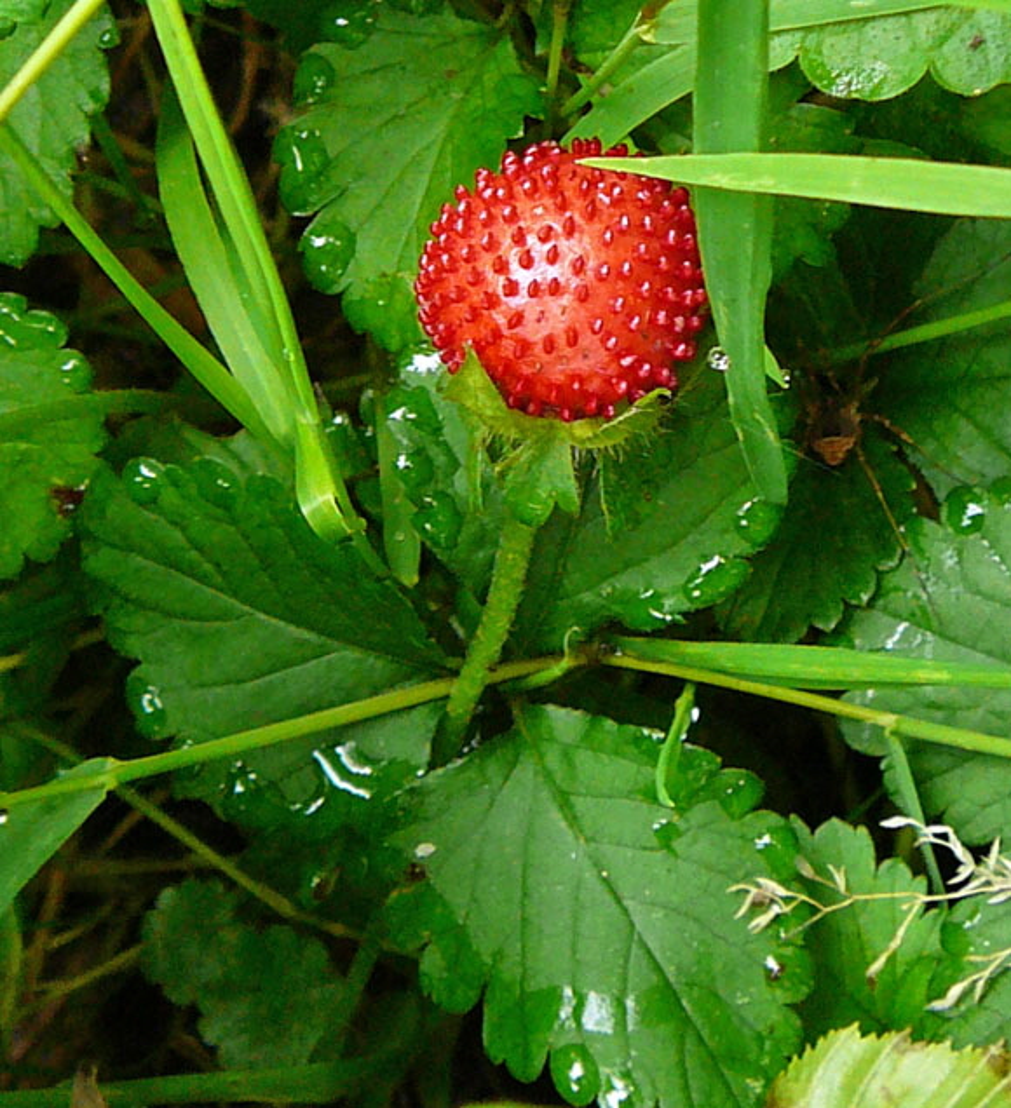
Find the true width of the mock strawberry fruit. 0.011 metres
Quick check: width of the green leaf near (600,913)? 0.016 metres
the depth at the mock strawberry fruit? 0.082 metres
